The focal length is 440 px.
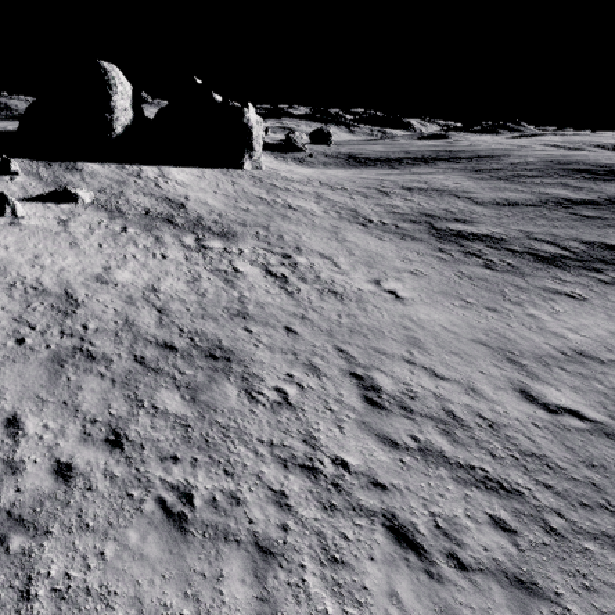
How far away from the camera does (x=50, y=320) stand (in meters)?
12.8

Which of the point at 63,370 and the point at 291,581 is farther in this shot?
the point at 63,370

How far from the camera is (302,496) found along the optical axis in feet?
27.9

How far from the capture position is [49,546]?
22.2ft

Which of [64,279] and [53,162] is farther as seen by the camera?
[53,162]

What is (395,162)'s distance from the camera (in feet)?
260

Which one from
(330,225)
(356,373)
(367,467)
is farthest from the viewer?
(330,225)

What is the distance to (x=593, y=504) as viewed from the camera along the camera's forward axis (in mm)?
9285

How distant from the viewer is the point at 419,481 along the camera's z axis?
30.5 feet

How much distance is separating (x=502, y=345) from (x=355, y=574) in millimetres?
10574

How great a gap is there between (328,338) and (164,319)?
5.45 metres

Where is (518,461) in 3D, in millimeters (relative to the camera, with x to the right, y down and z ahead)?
(4680, 3438, 10228)

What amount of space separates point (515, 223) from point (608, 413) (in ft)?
74.7

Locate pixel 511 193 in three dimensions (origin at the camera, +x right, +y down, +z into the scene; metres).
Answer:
(18.98, -10.72, 42.52)

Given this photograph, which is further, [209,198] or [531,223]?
[531,223]

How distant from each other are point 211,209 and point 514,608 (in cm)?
2520

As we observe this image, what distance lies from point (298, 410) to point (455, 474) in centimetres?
372

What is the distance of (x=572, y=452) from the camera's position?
10727 mm

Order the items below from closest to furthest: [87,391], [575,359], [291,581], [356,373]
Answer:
[291,581]
[87,391]
[356,373]
[575,359]

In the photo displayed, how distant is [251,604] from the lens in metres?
6.51

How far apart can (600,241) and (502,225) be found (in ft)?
19.1

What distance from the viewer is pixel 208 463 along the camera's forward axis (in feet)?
29.1

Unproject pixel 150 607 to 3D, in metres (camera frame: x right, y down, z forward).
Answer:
(-2.24, 4.25, 6.22)
